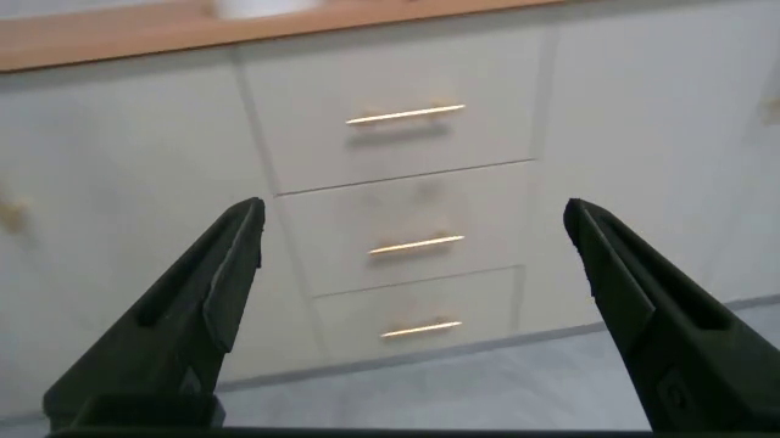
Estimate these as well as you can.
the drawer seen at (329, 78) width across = 21.5 cm
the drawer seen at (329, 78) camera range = 51.8 cm
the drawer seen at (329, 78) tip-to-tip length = 39.2 cm
